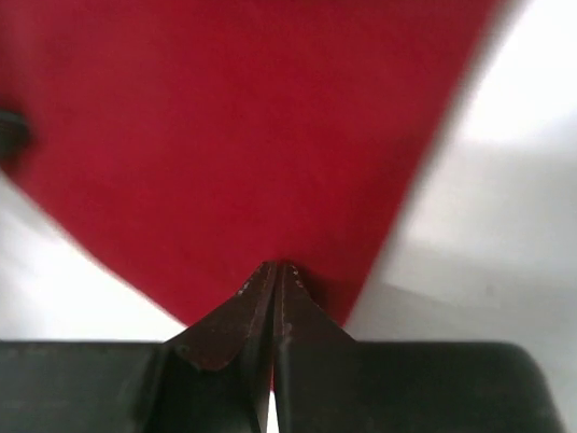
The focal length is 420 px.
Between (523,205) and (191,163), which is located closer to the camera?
(523,205)

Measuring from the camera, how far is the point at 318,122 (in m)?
0.13

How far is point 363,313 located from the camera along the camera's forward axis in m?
0.14

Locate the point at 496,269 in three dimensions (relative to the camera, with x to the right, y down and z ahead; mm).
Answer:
(58, 15, 115)

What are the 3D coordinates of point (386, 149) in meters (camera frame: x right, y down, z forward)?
(0.029, -0.019, 0.122)

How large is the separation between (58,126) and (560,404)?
247mm

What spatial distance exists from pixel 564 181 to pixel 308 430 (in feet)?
0.32

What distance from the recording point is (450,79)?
10.7 centimetres

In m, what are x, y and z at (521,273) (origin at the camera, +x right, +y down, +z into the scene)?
(0.063, 0.015, 0.111)

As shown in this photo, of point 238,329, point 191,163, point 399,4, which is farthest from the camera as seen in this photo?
point 191,163

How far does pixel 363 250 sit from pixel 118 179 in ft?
0.42

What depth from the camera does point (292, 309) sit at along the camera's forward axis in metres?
0.10

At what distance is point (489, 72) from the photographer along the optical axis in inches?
4.04

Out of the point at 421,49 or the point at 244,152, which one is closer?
the point at 421,49

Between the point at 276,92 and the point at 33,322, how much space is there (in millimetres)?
318

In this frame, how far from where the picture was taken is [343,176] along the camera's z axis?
0.437 feet

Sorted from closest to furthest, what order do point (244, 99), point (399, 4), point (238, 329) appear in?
point (238, 329)
point (399, 4)
point (244, 99)

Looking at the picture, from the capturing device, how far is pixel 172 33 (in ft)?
0.51

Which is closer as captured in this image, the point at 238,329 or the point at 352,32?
the point at 238,329

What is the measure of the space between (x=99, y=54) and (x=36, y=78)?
0.06 meters

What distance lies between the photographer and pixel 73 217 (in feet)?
0.80

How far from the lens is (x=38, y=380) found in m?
0.03
